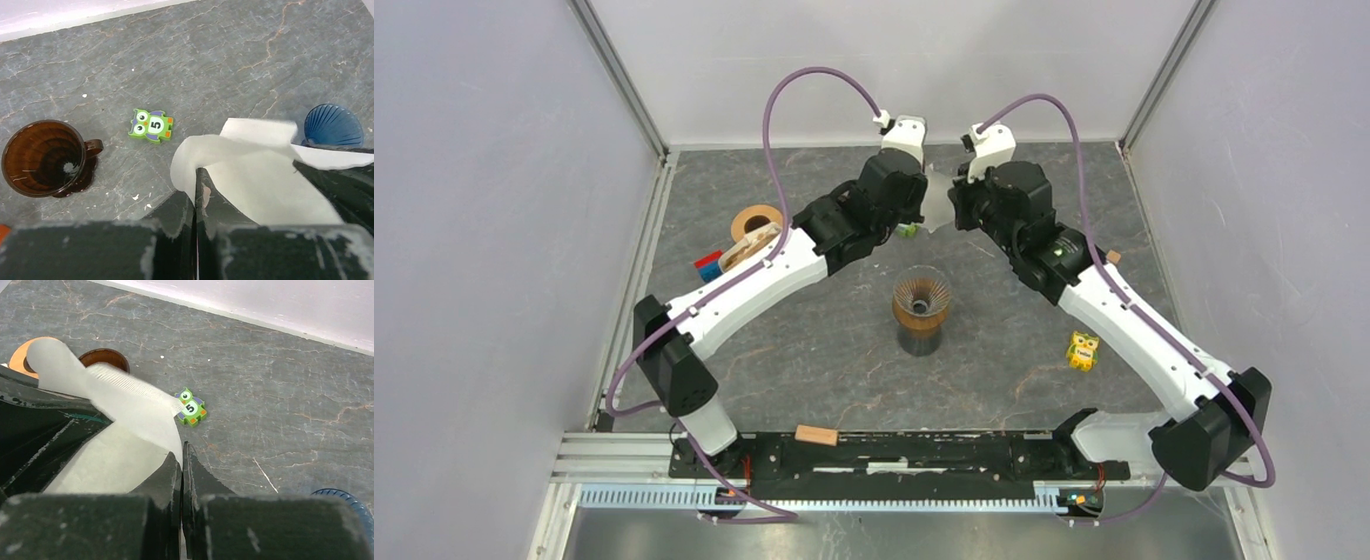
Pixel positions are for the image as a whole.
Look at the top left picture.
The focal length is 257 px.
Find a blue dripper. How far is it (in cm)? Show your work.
Location: (333, 125)
Opposite edges: (304, 123), (361, 126)
Size in pixels = sqrt((361 - 304)**2 + (126 - 123)**2) = 57 px
Actual size ~ 9.1 cm
Distance = focal length * actual size / size in pixels = 257 * 9.1 / 57 = 41.0 cm
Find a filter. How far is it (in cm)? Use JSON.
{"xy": [252, 178], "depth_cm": 13.9}
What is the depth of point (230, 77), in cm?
49.0
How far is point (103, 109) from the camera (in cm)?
44.8
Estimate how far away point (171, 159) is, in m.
0.43
